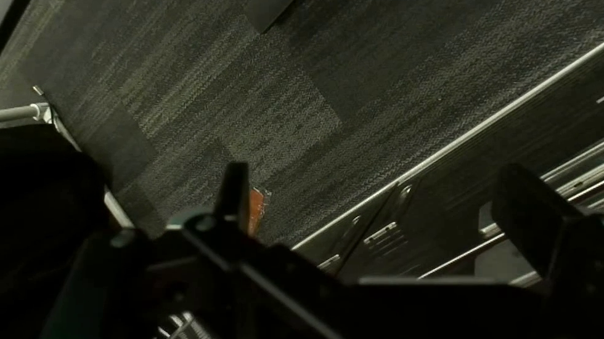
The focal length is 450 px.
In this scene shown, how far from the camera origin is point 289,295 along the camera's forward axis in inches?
3.24

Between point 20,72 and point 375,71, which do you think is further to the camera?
point 20,72

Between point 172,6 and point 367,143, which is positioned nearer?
point 367,143

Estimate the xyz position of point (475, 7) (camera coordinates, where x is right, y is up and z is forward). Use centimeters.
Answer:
(34.1, 32.1, 88.9)

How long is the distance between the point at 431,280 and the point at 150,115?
1.258 m

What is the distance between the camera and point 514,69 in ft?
2.930

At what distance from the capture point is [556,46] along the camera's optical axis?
85.6cm

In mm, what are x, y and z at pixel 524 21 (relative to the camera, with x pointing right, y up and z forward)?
(424, 284, 864)

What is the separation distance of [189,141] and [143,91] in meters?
0.196

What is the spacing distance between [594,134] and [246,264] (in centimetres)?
96.3

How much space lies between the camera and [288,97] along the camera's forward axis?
108.8 centimetres

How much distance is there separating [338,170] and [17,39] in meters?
1.088

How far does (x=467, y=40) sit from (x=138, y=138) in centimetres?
90.8

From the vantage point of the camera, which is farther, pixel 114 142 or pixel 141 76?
pixel 114 142

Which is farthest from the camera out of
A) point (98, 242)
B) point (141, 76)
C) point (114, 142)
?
point (114, 142)

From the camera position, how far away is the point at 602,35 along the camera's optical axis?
82.6 centimetres

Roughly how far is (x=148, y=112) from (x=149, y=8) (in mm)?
280

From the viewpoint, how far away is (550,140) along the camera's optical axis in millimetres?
897

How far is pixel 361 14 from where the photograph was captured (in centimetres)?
97.3

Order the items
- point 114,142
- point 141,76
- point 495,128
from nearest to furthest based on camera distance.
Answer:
1. point 495,128
2. point 141,76
3. point 114,142

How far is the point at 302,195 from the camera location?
114.6cm

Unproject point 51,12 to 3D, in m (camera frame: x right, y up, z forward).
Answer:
(-0.732, 0.460, 1.294)

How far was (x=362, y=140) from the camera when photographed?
1.049m
